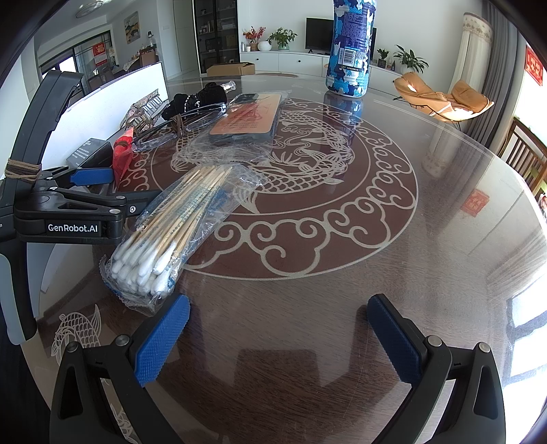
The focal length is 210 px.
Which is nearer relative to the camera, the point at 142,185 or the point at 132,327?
the point at 132,327

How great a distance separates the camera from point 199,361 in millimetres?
95

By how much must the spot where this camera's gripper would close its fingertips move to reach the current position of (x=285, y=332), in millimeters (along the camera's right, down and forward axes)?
(4, 17, -23)

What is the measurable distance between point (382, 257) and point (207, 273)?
0.385 feet

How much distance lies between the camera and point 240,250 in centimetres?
13.7

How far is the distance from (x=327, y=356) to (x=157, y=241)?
4.60 inches

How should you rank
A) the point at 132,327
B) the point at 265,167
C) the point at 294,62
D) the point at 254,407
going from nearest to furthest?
the point at 254,407 < the point at 132,327 < the point at 265,167 < the point at 294,62

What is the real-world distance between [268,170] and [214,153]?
2.65 inches

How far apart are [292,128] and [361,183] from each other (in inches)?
4.80

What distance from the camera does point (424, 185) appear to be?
18.1cm

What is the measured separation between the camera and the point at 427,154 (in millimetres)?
225

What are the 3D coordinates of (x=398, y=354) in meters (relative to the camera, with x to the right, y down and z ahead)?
(0.052, 0.051, 0.069)

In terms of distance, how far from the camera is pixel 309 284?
123mm

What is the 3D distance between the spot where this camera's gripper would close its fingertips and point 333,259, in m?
0.041

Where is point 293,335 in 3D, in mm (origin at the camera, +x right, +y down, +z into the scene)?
(9, 54, 105)

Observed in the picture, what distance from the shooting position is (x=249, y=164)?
0.630 feet

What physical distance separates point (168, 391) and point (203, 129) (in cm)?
28.5

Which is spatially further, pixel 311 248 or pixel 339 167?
pixel 339 167

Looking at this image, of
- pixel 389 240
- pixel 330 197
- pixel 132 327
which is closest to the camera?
pixel 132 327

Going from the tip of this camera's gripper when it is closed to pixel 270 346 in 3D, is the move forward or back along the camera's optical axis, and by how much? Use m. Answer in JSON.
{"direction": "back", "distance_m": 0.028}

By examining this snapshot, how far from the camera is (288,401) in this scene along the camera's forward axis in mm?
83

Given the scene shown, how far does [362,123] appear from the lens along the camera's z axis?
10.29 inches

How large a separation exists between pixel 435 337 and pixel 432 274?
0.265 feet

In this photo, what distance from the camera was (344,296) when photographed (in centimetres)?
11.8

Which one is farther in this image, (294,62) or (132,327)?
(294,62)

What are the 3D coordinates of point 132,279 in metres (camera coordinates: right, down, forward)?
(-0.081, 0.025, 0.097)

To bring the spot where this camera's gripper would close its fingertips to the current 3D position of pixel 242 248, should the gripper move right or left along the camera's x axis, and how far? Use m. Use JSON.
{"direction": "left", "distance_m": 0.024}
